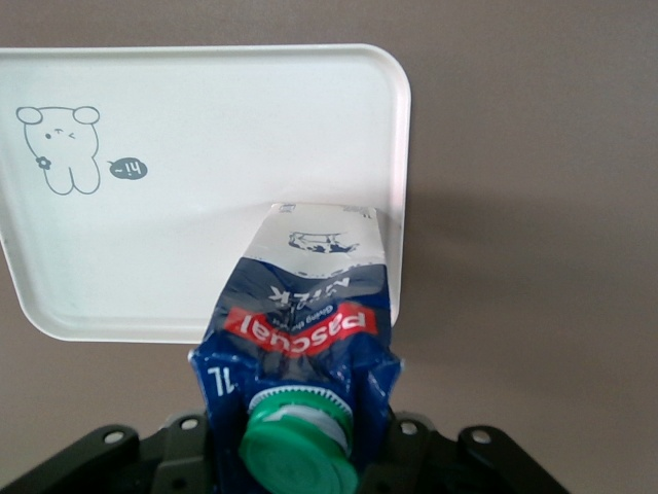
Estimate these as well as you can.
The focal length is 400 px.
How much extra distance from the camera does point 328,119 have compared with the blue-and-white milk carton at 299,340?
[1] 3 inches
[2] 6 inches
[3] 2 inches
2
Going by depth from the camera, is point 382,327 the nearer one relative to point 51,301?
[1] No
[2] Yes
2
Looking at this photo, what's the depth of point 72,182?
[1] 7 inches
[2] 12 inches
2
